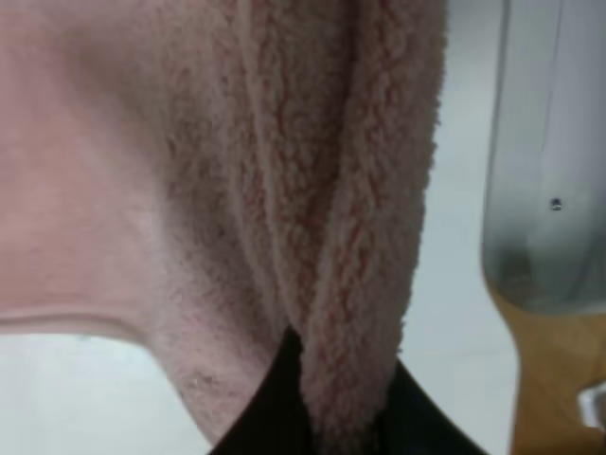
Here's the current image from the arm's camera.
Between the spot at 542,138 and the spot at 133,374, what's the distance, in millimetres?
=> 174 mm
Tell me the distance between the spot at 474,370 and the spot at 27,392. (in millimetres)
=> 179 mm
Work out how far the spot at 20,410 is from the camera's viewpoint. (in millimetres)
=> 217 mm
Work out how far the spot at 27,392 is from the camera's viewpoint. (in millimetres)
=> 216 mm
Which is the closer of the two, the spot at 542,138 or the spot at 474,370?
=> the spot at 542,138
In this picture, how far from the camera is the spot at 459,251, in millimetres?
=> 223 mm
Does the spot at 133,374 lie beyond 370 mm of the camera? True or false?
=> false
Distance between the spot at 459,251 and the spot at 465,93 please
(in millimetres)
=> 61 mm
